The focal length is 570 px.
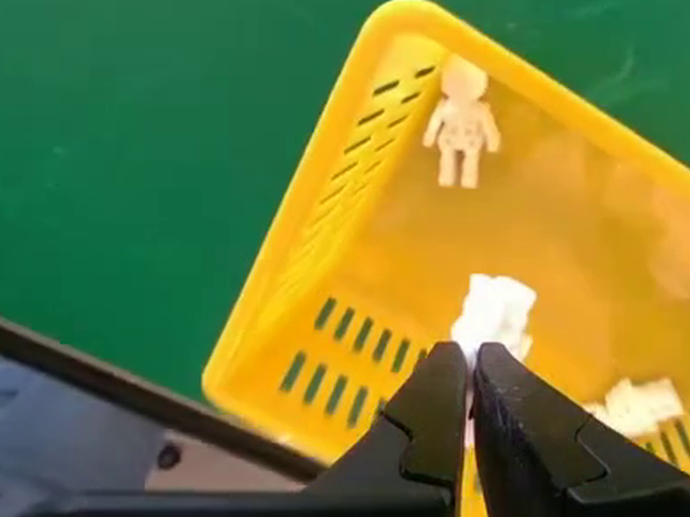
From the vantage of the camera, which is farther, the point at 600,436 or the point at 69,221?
the point at 69,221

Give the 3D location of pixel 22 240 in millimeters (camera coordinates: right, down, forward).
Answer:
(-117, -6, 227)

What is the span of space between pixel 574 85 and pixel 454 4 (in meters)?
0.037

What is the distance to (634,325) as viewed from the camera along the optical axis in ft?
0.553

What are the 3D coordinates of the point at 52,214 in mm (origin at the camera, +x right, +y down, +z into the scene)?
(-101, -15, 216)

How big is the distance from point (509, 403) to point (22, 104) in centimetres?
18.3

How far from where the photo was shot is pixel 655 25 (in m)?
0.130

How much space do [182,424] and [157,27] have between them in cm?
16.2

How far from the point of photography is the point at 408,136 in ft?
0.522

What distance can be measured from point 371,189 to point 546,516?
0.118 meters

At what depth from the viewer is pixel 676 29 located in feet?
0.422

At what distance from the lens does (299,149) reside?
17.4 centimetres

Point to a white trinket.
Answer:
(493, 309)

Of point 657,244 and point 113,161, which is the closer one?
point 657,244

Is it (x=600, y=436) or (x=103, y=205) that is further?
(x=103, y=205)

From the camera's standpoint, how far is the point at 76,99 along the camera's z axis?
188mm

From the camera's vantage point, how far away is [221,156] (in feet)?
0.601

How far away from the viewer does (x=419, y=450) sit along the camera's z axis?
6.5 cm
